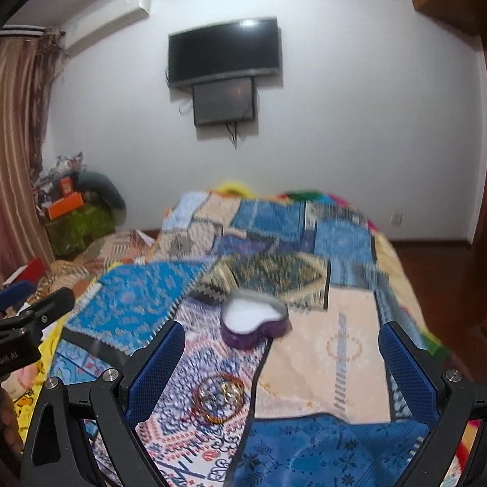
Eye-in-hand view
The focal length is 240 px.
- check: width of the purple heart-shaped box < 4 centimeters?
(A) Yes
(B) No
- (B)
- What's the depth to the patchwork bedspread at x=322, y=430?
(A) 47 centimeters
(B) 18 centimeters
(C) 29 centimeters
- (B)
- depth from camera for the purple heart-shaped box
(A) 34 centimeters
(B) 63 centimeters
- (A)
